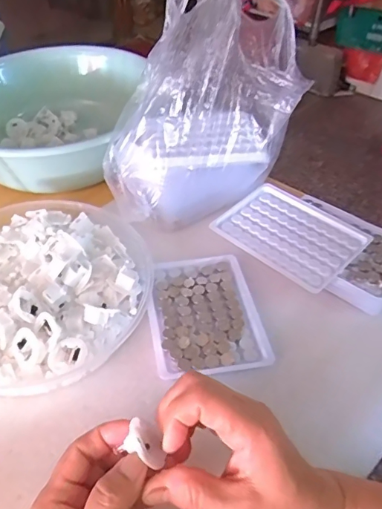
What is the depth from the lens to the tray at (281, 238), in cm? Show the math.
Edges: (238, 202), (344, 268)
True size parallel to the image plane ≈ 12.7 cm
Apparent size = √((344 - 238)² + (268 - 202)²) = 125 px
Focal length ≈ 460 px
Depth = focal length × true size / apparent size = 460 × 12.7 / 125 = 46.7 cm
